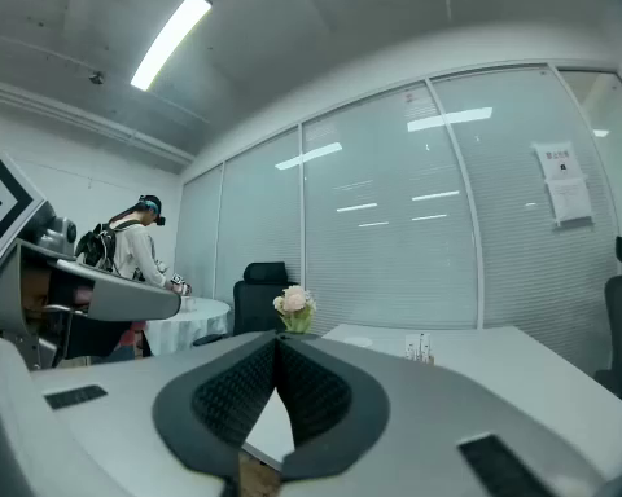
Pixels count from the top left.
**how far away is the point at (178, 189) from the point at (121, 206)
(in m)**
~0.98 m.

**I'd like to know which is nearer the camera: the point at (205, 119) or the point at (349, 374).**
The point at (349, 374).

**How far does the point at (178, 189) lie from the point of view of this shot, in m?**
~2.70 m.

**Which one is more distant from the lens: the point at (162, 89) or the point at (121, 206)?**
The point at (121, 206).

